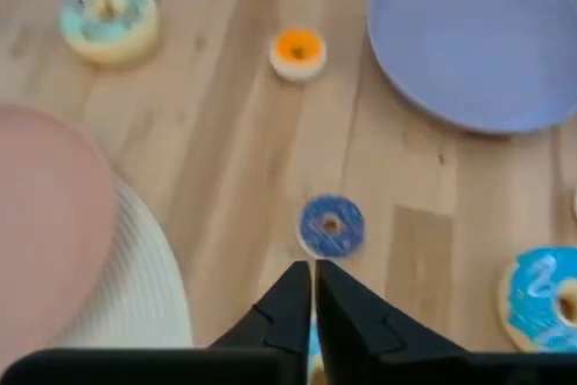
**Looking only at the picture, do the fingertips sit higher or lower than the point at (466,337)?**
Higher

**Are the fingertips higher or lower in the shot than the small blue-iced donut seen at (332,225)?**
Lower

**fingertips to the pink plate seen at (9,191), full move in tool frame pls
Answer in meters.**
0.207 m to the left; 0.022 m down; 0.164 m forward

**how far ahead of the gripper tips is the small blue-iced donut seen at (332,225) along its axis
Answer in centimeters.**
15.0 cm

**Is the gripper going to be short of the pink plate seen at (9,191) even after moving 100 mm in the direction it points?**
Yes

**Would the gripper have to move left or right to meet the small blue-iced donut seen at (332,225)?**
Right

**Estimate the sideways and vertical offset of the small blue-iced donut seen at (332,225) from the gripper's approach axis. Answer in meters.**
0.026 m to the right; 0.042 m down

